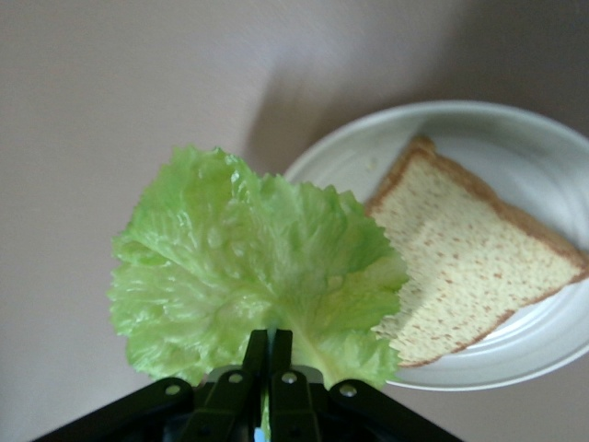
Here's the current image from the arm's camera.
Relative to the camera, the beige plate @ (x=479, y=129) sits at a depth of 16.8 cm.
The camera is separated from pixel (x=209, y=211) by 14.3 cm.
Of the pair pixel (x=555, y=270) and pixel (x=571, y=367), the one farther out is pixel (x=571, y=367).
